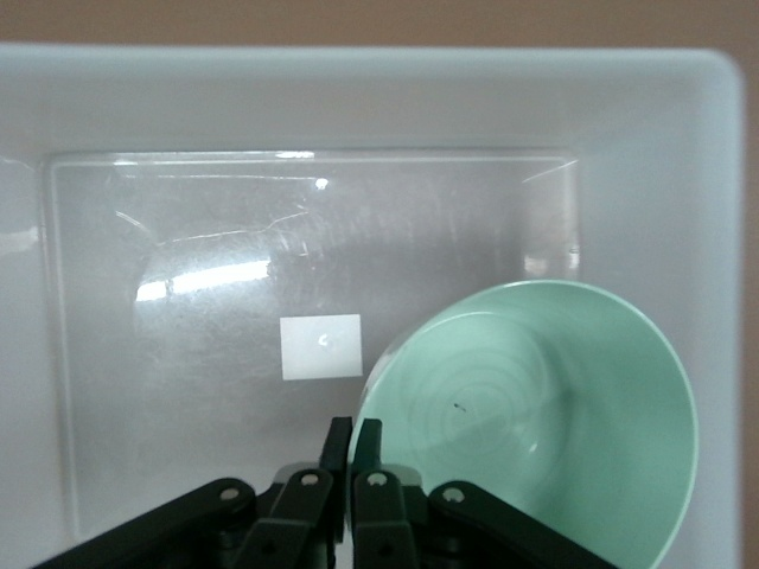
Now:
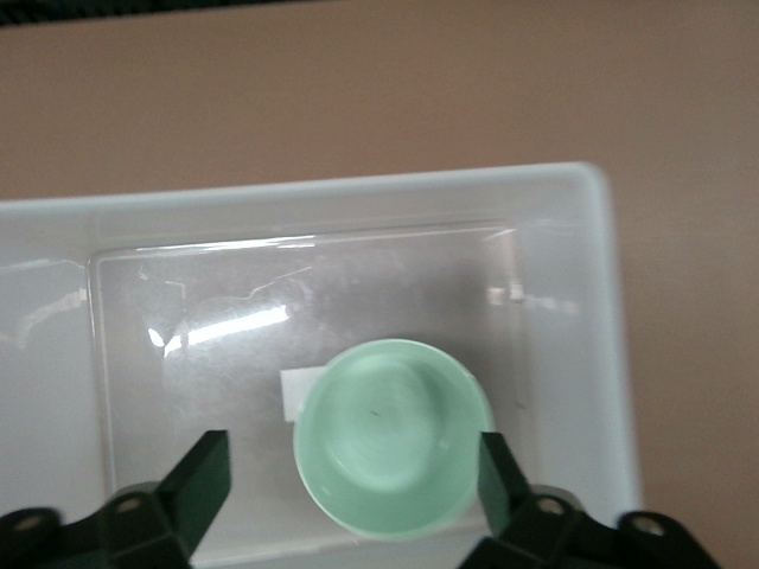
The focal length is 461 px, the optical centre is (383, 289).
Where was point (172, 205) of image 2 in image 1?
[137, 73]
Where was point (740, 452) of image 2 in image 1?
out of view
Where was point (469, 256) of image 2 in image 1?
[521, 193]
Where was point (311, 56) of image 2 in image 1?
out of view
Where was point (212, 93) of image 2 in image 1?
out of view
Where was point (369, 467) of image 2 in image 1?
hidden
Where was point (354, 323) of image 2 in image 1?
[373, 265]
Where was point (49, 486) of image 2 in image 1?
out of view
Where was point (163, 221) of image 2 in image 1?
[129, 105]
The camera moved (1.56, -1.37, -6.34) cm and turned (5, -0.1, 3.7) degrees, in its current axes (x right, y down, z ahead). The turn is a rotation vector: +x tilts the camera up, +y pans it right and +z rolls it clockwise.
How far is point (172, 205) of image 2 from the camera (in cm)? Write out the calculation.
In image 1: (137, 73)
Lens distortion: small
With the camera's turn undone = (137, 73) rotated by (-5, 0.1, -3.7) degrees = (135, 136)
Disparity in y = 136 - 205 = -69 px
Pixels from centre = 136 - 289 = -153 px
Depth = (focal length × move down - pixels from centre × move ahead) / disparity = (461 × (-1.37) - (-153) × (-6.34)) / (-69) = (-631.57 - 970.02) / (-69) = -1601.59 / (-69) = 23.2 cm
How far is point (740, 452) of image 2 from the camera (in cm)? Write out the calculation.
In image 1: out of view, so can't triangulate
Depth ≈ 34.6 cm
